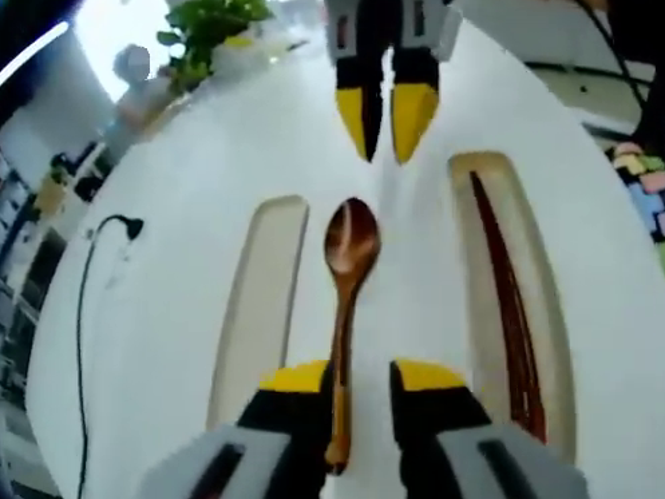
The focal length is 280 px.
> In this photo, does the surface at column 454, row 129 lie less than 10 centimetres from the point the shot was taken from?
No
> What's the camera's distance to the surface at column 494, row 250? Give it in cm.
16 centimetres
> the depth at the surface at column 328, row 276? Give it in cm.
20 centimetres
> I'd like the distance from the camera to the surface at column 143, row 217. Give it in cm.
38 centimetres
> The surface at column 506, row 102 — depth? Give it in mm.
243 millimetres
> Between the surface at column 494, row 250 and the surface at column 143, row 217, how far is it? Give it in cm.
47 centimetres
